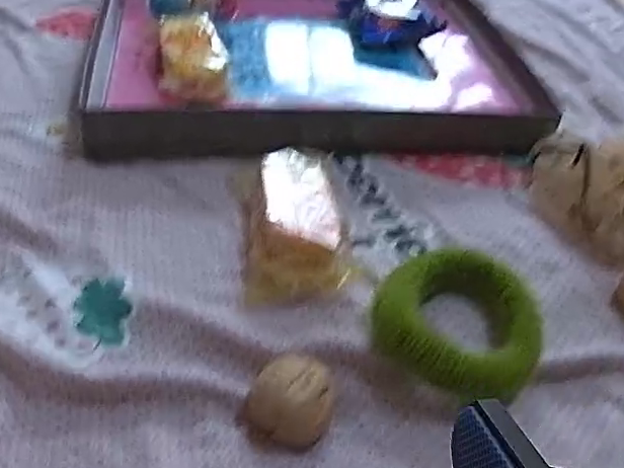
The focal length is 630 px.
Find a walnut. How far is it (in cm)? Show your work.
Pixel: (289, 400)
Opposite edges: (275, 447), (306, 355)
Size in the image = √((306 − 275)² + (447 − 355)²) = 97 px
Actual size ≈ 3.6 cm
Depth = focal length × actual size / size in the image = 630 × 3.6 / 97 = 23.4 cm
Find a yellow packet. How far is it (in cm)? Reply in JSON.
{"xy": [193, 57], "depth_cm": 39.1}
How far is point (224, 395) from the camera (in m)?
0.234
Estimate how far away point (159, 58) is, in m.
0.436
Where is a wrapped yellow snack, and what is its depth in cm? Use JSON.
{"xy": [294, 231], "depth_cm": 27.1}
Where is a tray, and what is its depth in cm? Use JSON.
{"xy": [320, 137], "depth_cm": 35.7}
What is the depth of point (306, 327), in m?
0.258
